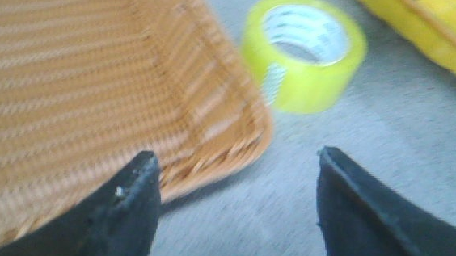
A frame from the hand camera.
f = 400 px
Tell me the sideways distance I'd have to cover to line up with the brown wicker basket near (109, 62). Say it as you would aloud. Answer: Ten centimetres left
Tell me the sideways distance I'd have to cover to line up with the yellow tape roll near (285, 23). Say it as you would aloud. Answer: Five centimetres right
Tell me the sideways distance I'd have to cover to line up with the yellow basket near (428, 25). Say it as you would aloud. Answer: Eighteen centimetres right
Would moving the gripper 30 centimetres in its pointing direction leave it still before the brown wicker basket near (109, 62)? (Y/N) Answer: N
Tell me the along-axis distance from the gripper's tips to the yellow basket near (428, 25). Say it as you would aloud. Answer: Twenty-seven centimetres
